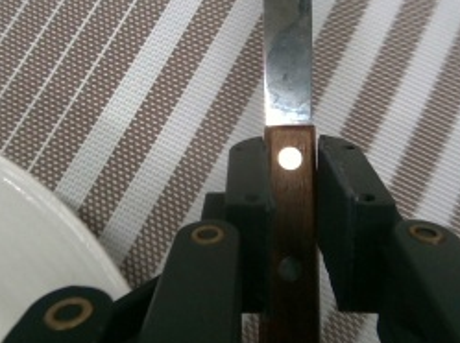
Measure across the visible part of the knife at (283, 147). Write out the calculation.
Real size ≈ 1.1 cm
Edges: (266, 147), (314, 147)
Size in the image = 314 - 266 = 48 px
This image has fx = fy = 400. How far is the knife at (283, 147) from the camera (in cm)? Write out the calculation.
Depth = focal length * real size / size in the image = 400 * 1.1 / 48 = 9.2 cm
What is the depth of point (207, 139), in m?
0.142
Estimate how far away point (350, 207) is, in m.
0.073
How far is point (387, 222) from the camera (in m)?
0.073
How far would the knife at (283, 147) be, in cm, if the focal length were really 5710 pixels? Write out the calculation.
Depth = focal length * real size / size in the image = 5710 * 1.1 / 48 = 130.9 cm
